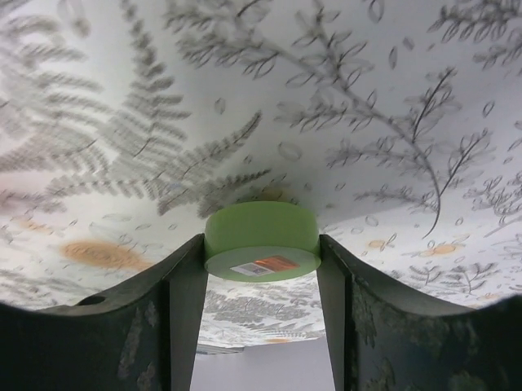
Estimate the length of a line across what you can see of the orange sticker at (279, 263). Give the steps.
Physical span ≈ 1.8 cm
Edges: (255, 263), (298, 263)
Span in the image = 298 - 255 = 43 px
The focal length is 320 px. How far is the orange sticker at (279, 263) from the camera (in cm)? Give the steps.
Distance = focal length * physical span / span in the image = 320 * 1.8 / 43 = 13.4 cm
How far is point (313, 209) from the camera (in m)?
0.145
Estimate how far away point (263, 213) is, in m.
0.122
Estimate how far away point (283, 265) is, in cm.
13.8
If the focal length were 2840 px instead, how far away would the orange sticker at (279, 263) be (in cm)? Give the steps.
Distance = focal length * physical span / span in the image = 2840 * 1.8 / 43 = 118.9 cm
